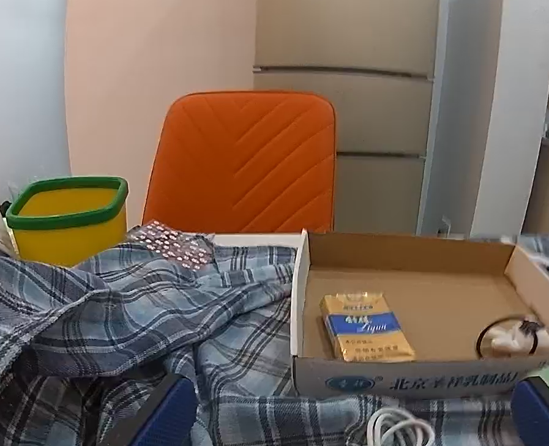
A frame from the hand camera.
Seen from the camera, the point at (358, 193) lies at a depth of 111 cm.
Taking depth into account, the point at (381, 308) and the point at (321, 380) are 10 cm apart.
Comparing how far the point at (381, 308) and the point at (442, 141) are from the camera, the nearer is the point at (381, 308).
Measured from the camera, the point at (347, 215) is 114 cm away.
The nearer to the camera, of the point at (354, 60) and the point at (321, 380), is the point at (321, 380).
